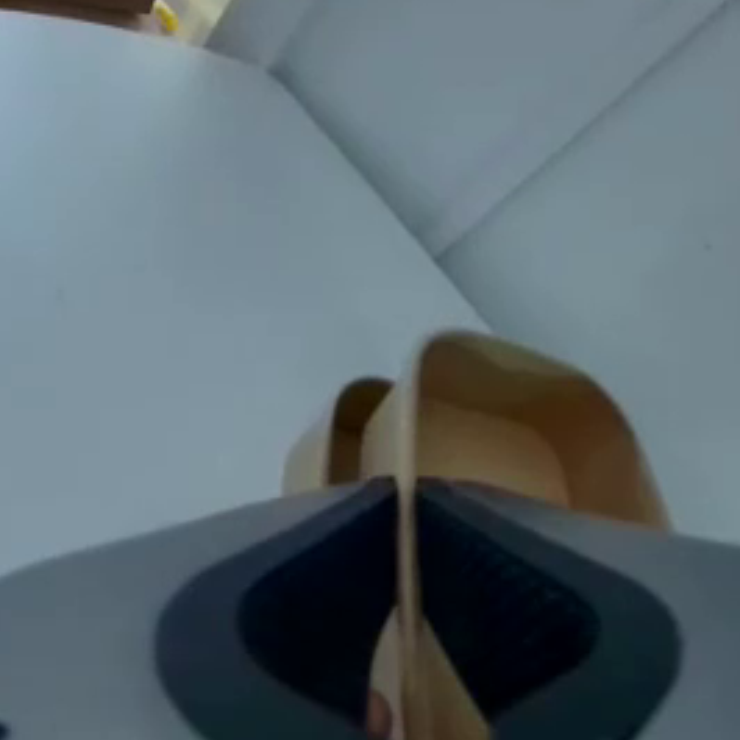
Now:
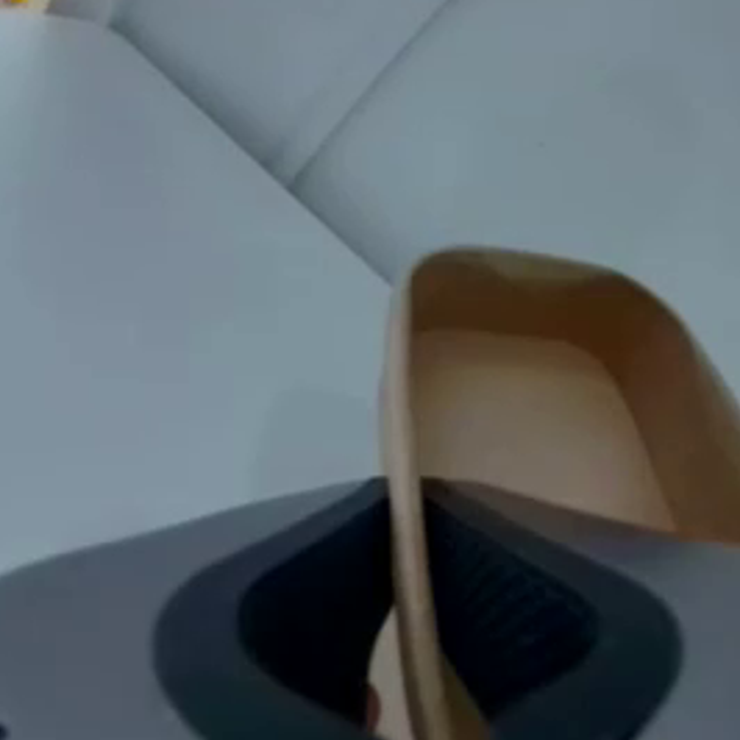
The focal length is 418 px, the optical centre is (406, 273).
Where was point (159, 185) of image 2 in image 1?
[322, 251]
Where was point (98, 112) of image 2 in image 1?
[261, 162]
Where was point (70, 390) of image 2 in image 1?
[225, 494]
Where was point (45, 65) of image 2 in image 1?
[208, 104]
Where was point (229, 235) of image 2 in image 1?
[389, 314]
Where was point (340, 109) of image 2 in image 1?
[504, 188]
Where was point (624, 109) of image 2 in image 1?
out of view
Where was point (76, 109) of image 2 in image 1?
[239, 157]
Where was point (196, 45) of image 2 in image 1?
[358, 103]
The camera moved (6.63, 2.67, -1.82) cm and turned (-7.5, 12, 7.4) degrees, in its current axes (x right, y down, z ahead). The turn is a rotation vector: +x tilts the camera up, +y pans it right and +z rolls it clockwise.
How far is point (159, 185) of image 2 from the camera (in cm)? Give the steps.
Match in image 1: (322, 251)
Lens distortion: too large to triangulate
Depth by eye ~ 29.8 cm
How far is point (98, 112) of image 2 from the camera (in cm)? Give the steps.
Match in image 1: (261, 162)
Lens distortion: too large to triangulate
Depth by eye ~ 29.3 cm
